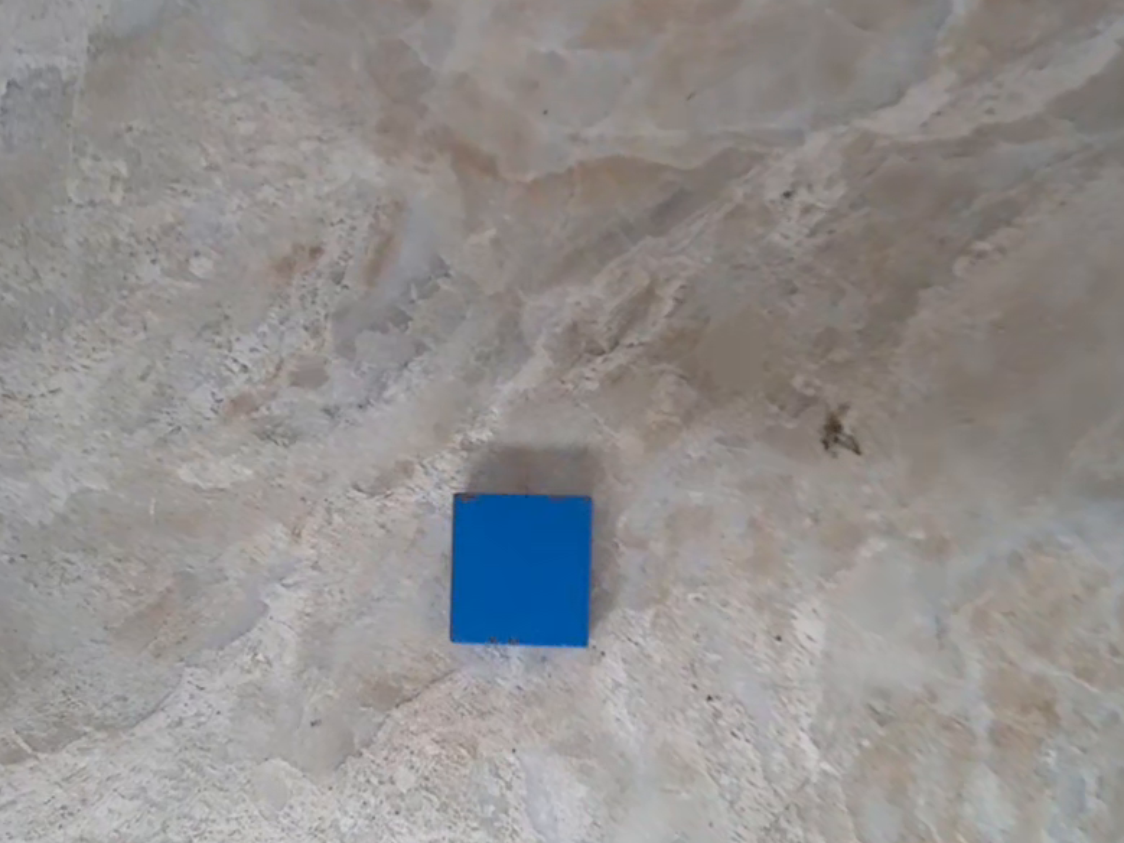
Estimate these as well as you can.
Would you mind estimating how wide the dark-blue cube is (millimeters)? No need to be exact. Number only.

29

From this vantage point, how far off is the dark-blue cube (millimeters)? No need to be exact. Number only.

206

